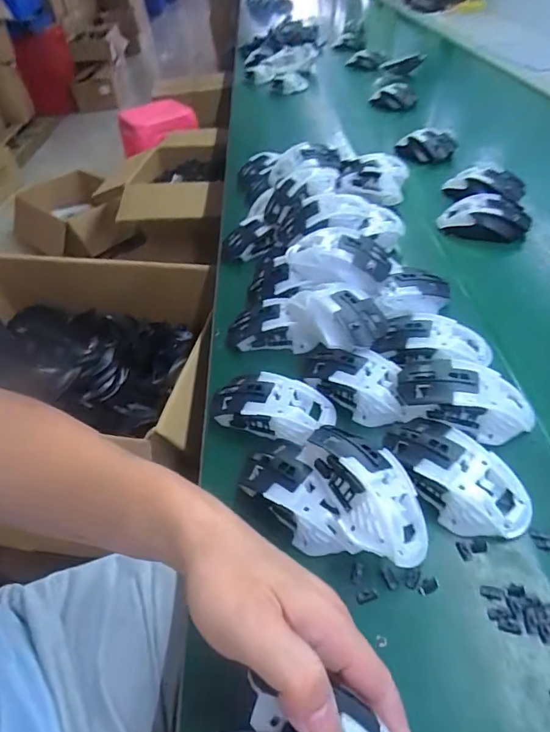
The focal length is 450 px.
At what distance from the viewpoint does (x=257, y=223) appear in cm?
63.5

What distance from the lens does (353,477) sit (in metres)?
0.315

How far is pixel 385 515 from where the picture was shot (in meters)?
0.304

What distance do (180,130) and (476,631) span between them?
219.0cm

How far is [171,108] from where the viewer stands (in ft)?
6.568

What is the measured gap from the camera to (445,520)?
337 mm

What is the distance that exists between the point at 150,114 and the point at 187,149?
34.8 centimetres

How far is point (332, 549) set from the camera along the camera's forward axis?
331mm

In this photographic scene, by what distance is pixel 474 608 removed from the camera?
0.975 feet

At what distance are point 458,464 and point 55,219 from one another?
2.275 metres

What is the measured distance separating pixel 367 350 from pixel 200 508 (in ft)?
0.756

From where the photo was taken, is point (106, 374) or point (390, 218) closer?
point (390, 218)

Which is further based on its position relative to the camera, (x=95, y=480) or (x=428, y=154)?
(x=428, y=154)

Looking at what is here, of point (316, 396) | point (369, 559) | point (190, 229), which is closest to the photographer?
point (369, 559)

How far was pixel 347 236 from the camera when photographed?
1.614ft

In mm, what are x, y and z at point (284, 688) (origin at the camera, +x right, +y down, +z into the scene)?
(4, 137, 191)

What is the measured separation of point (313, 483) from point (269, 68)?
53.32 inches

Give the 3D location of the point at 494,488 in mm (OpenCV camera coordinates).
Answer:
(162, 91, 332)

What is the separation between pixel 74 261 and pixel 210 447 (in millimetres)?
626

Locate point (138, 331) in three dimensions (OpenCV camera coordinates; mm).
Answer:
(-271, -68, 888)

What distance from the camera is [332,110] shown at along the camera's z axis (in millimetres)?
1042

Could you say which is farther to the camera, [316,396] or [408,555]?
[316,396]

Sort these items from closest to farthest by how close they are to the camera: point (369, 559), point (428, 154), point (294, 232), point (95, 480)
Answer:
point (95, 480)
point (369, 559)
point (294, 232)
point (428, 154)
